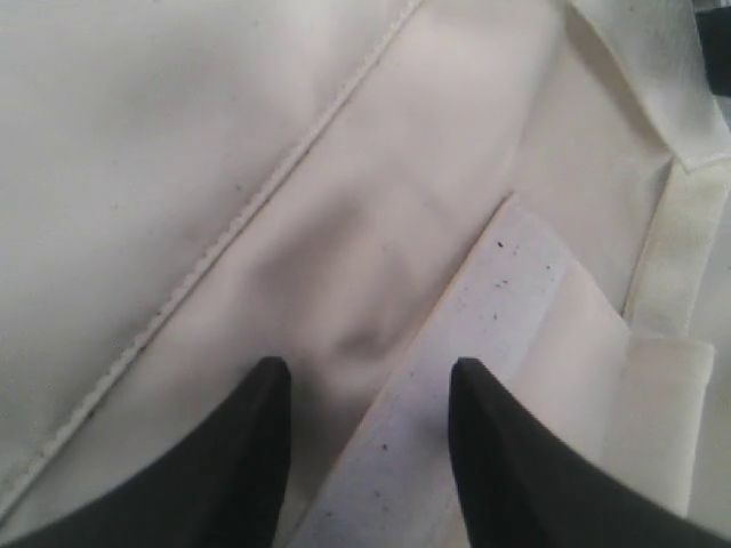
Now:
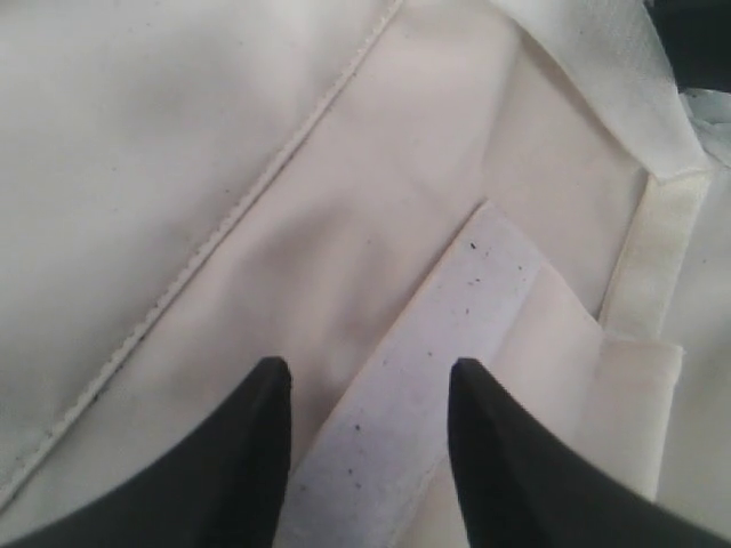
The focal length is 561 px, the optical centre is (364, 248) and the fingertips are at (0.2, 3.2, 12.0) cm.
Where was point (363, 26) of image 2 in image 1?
[389, 8]
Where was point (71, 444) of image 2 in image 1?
[64, 465]
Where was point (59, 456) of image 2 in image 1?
[51, 477]
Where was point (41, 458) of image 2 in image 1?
[31, 480]
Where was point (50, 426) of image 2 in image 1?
[41, 445]
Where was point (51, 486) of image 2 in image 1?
[42, 509]
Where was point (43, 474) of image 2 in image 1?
[33, 497]
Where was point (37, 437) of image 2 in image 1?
[27, 457]
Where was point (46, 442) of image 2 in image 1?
[37, 462]
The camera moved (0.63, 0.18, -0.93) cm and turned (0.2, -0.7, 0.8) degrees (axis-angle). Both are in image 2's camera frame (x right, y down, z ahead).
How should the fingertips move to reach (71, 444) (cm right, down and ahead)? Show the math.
Same point in image 1: (64, 465)
Lens distortion: small
With the camera's turn undone = (64, 465) rotated by (-0.2, 0.7, -0.8) degrees = (75, 470)
Shift in y = 470 - 444 = 26 px
Pixels from centre = 470 - 248 = 222 px
Depth = (focal length * move down - pixels from centre * move ahead) / shift = (561 * 0.18 - 222 * (-0.93)) / 26 = (100.98 - (-206.46)) / 26 = 307.44 / 26 = 11.8 cm
Right of the camera = (x - centre x) * depth / focal length = (71 - 364) * 11.8 / 561 = -6.2 cm
Down from the camera = (y - centre y) * depth / focal length = (444 - 248) * 11.8 / 561 = 4.1 cm
From the fingertips = (right, down, depth) - fingertips = (-6.2, 4.1, 11.8) - (0.2, 3.2, 12.0) = (-6.4, 0.9, -0.2) cm
Between the fingers? no
